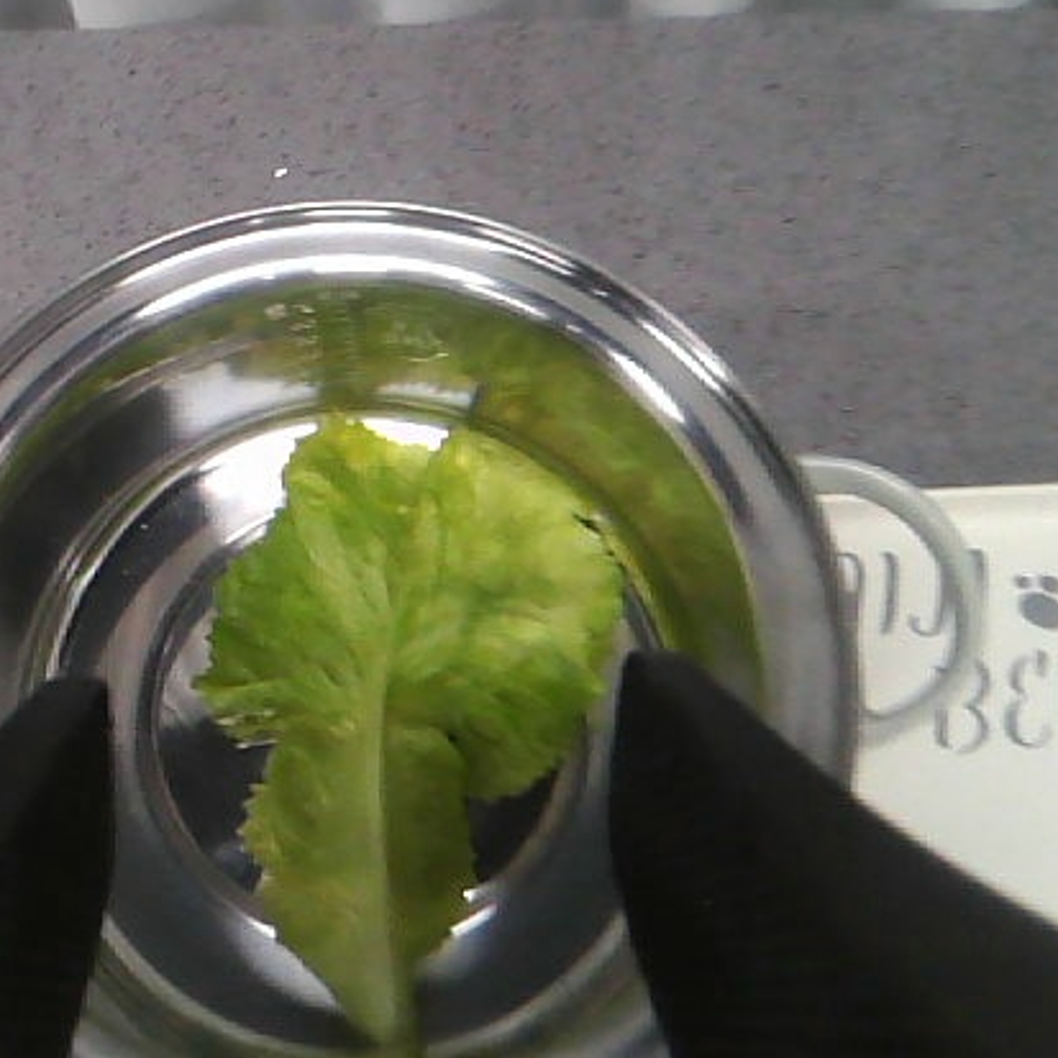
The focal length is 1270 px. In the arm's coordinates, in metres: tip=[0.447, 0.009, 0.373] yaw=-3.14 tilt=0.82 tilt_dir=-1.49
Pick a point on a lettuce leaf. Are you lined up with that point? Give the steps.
Lettuce leaf: at (413, 631)
Spot straight below the gripper: (404, 929)
Offset right in the picture ≈ 0.004 m
Offset up in the picture ≈ 0.078 m
Picture right, in the arm's axes = (cos(yaw), sin(yaw)) = (cos(-3.14), sin(-3.14)) = (-1.000, -0.002)
Picture up, in the arm's axes = (-sin(yaw), cos(yaw)) = (0.002, -1.000)
Move = offset right · picture right + offset up · picture up = 0.004 · (-1.000, -0.002) + 0.078 · (0.002, -1.000) = (-0.004, -0.078) m
Target = tip + move = (0.447, 0.009) + (-0.004, -0.078) = (0.443, -0.069) m
Length of the move = √((-0.004)² + (-0.078)²) = 0.078 m
Lined up (within 0.02 m)? 0.078 ≥ 0.02, so no
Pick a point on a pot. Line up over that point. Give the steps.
Pot: at (60, 529)
Spot straight below the gripper: (404, 929)
Offset right in the picture ≈ -0.096 m
Offset up in the picture ≈ 0.106 m
Picture right, in the arm's axes = (cos(yaw), sin(yaw)) = (cos(-3.14), sin(-3.14)) = (-1.000, -0.002)
Picture up, in the arm's axes = (-sin(yaw), cos(yaw)) = (0.002, -1.000)
Move = offset right · picture right + offset up · picture up = -0.096 · (-1.000, -0.002) + 0.106 · (0.002, -1.000) = (0.096, -0.106) m
Target = tip + move = (0.447, 0.009) + (0.096, -0.106) = (0.543, -0.097) m
Length of the move = √(0.096² + (-0.106)²) = 0.143 m
Lined up already (within 0.02 m)? 0.143 ≥ 0.02, so no
